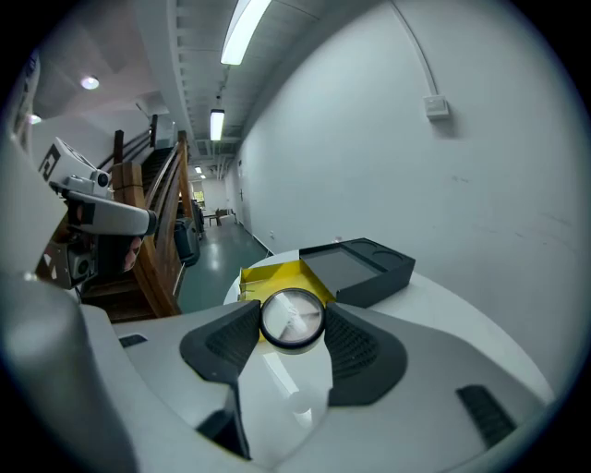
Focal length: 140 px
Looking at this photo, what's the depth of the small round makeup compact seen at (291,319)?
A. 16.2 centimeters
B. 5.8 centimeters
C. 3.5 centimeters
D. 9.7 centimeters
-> D. 9.7 centimeters
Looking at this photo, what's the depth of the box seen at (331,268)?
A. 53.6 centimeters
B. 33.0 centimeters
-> B. 33.0 centimeters
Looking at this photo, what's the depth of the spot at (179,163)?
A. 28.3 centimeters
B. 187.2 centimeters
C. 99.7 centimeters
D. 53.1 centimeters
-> B. 187.2 centimeters
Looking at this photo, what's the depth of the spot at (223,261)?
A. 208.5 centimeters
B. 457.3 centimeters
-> A. 208.5 centimeters
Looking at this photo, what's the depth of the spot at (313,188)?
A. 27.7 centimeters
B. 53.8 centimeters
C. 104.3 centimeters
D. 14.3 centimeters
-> C. 104.3 centimeters
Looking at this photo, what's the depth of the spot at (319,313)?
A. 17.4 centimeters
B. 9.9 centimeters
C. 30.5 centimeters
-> B. 9.9 centimeters
